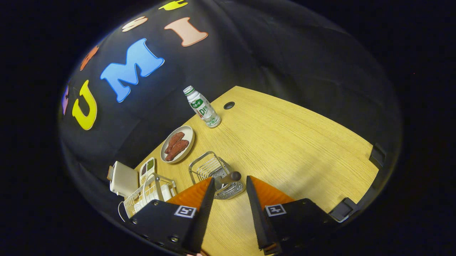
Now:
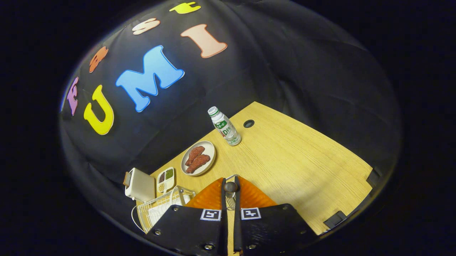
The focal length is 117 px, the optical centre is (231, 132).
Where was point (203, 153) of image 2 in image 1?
[182, 138]
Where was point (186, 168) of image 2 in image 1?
[166, 155]
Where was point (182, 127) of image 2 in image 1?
[162, 115]
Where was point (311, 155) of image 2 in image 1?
[298, 130]
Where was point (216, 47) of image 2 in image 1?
[197, 36]
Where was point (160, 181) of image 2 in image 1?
[142, 173]
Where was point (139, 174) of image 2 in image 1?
[122, 167]
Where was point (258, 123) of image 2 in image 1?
[238, 104]
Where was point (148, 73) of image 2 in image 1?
[130, 64]
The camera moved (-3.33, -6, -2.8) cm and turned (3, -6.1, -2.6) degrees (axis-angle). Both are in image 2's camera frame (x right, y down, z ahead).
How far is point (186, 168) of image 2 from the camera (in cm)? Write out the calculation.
Same point in image 1: (166, 155)
Lens distortion: too large to triangulate
Depth by eye ≈ 49.5 cm
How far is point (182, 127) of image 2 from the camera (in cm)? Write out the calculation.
Same point in image 1: (162, 115)
Lens distortion: too large to triangulate
Depth by eye ≈ 63.0 cm
